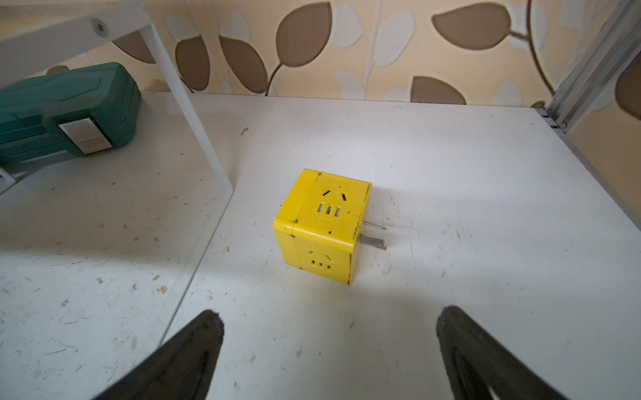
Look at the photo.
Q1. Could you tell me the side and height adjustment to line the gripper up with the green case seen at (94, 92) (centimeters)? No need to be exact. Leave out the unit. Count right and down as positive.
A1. (-32, -7)

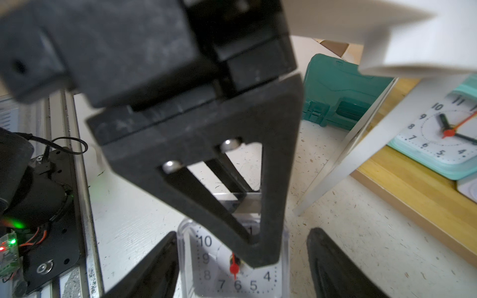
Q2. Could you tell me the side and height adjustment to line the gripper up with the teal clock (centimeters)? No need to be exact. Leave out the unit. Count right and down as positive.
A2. (14, -4)

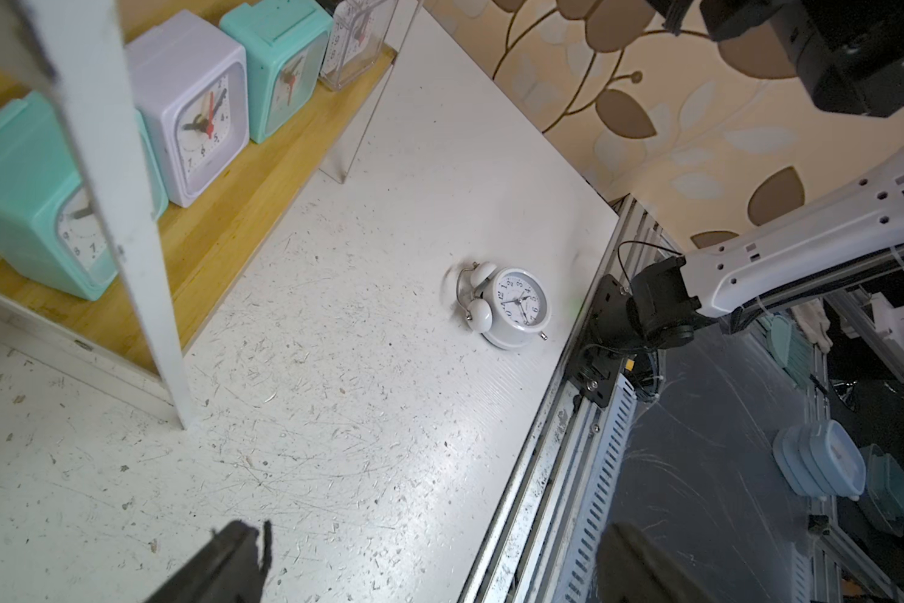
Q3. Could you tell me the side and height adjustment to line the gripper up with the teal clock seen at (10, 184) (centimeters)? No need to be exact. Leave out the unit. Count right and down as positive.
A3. (-14, -6)

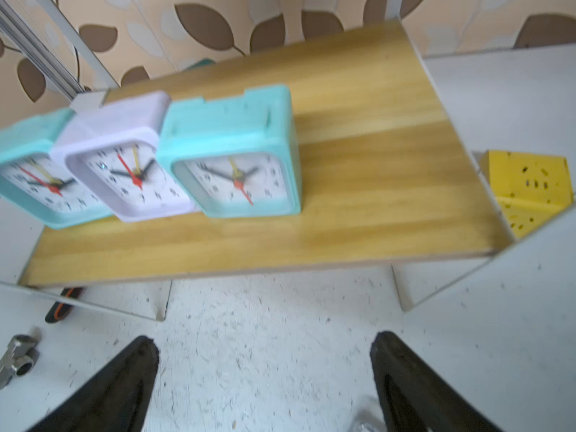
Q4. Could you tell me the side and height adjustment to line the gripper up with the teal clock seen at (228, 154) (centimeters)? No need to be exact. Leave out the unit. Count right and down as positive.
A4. (-1, -6)

